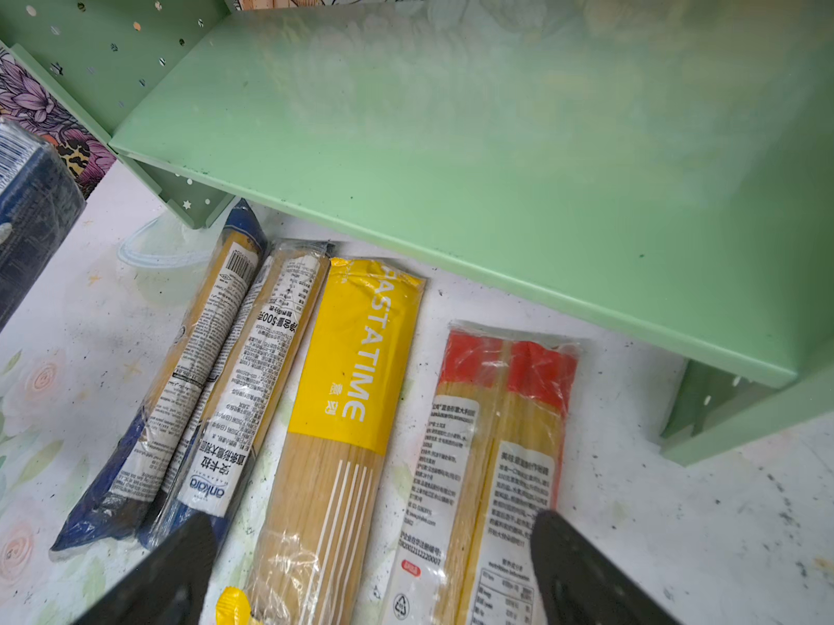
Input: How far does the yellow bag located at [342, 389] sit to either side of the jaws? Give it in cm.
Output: Left by 1.9 centimeters
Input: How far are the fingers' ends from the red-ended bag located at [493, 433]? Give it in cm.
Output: 13.8 centimeters
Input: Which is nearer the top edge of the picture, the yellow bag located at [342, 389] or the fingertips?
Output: The yellow bag located at [342, 389]
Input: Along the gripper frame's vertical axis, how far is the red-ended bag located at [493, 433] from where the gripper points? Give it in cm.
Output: Down by 5.9 centimeters
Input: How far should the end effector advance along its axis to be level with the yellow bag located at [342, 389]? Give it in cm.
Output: 14.7 centimeters
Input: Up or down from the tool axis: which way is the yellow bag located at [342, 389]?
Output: Down
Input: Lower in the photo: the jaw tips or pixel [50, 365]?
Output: The jaw tips
